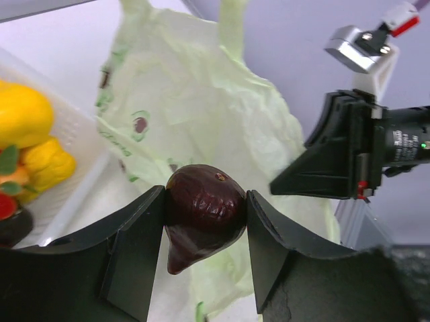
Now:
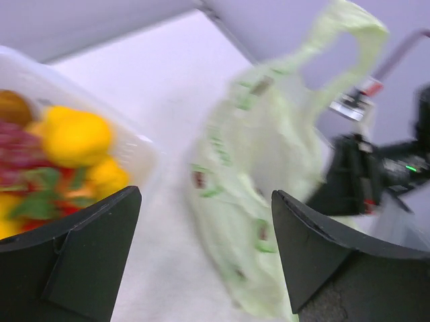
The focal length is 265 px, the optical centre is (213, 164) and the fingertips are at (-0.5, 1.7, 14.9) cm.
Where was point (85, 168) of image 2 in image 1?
[21, 149]
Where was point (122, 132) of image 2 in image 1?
[63, 109]
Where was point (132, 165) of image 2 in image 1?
[75, 148]
